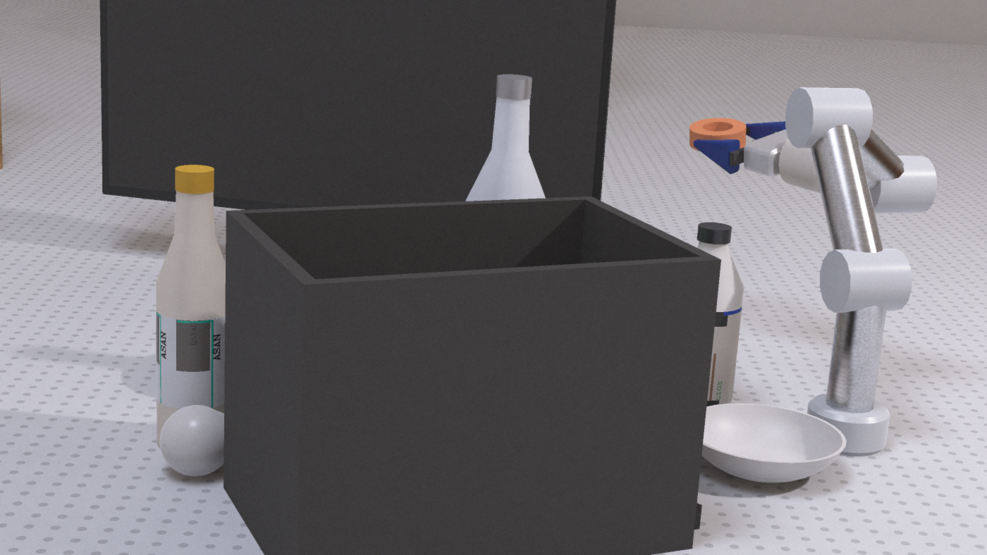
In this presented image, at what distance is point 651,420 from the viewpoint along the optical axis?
106.1 cm

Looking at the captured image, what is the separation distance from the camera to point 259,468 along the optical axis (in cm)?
105.8

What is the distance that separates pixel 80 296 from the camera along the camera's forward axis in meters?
1.62

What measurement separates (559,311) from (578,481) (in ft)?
0.42

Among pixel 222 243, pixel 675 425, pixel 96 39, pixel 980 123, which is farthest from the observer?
pixel 96 39

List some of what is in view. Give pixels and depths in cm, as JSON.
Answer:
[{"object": "bulb", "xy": [194, 440], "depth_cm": 115.2}]

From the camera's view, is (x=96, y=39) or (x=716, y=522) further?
(x=96, y=39)

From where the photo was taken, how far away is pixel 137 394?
4.428ft

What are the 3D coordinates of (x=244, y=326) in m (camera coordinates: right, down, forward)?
(-0.177, 0.035, 1.074)

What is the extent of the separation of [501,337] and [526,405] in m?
0.05

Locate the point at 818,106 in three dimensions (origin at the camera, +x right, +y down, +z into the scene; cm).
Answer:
(28.4, -14.9, 131.8)

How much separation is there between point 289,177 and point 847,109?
26.10 inches

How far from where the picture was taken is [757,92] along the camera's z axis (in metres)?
3.43

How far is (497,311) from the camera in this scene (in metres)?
0.99

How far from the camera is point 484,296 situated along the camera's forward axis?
38.63 inches

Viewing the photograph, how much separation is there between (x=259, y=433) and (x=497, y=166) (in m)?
0.35

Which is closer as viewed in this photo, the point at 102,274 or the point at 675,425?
the point at 675,425

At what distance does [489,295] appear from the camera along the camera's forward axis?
982 mm
